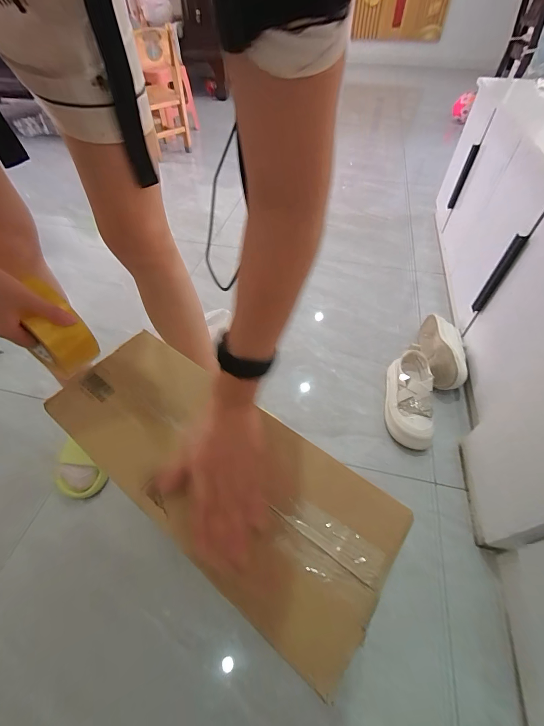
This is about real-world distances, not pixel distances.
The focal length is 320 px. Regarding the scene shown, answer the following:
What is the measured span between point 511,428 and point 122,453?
682 mm

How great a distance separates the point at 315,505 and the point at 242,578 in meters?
0.093

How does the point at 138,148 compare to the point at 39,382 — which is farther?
the point at 39,382

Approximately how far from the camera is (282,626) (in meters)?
0.259

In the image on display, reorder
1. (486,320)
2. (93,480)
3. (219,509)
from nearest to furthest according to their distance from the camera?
1. (219,509)
2. (93,480)
3. (486,320)

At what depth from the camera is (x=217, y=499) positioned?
31.5 cm

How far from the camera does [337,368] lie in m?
0.915

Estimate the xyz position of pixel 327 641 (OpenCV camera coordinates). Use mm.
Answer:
(44, 220, 254)

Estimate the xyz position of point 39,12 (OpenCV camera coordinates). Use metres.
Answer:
(-0.236, -0.354, 0.326)

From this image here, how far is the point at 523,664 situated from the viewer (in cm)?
51.3

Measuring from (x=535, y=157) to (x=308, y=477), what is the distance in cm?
86.5

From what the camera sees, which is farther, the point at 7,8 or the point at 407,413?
the point at 407,413

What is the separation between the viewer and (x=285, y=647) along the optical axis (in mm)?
251

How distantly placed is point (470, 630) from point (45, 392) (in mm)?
1160

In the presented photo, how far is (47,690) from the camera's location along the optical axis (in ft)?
1.638

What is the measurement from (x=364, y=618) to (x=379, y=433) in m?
0.551

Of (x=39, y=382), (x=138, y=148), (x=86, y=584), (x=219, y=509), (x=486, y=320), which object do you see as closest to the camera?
(x=219, y=509)

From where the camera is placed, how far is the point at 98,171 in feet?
1.466

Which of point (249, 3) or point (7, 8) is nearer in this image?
point (249, 3)

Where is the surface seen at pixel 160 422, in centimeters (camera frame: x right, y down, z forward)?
(-13.7, 7.3, 39.8)

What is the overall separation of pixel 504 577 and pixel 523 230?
68.9 cm

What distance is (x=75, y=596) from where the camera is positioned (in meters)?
0.588

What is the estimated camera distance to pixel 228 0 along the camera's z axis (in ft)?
0.520
